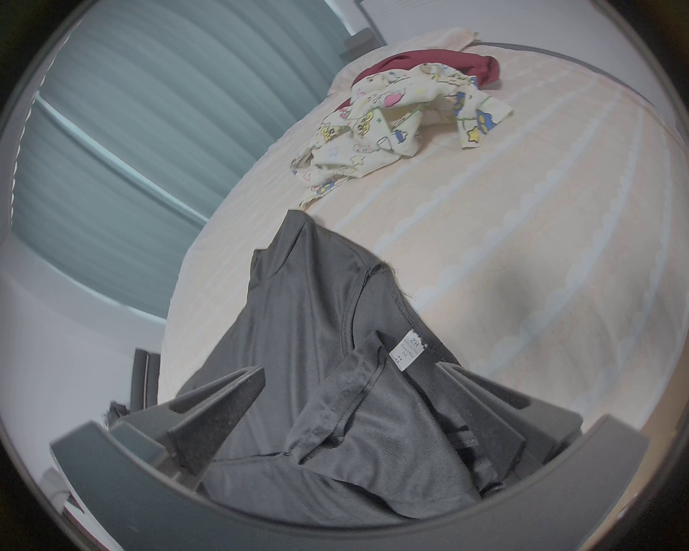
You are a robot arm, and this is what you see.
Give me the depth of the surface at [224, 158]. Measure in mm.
1073 millimetres.

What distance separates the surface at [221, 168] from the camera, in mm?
1108 millimetres.

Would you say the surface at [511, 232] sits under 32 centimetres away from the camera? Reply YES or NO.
YES.

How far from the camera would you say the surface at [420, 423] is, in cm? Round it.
11 centimetres.

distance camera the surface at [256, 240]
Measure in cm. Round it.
41 centimetres.

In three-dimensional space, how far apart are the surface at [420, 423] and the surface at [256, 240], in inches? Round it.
17 inches.

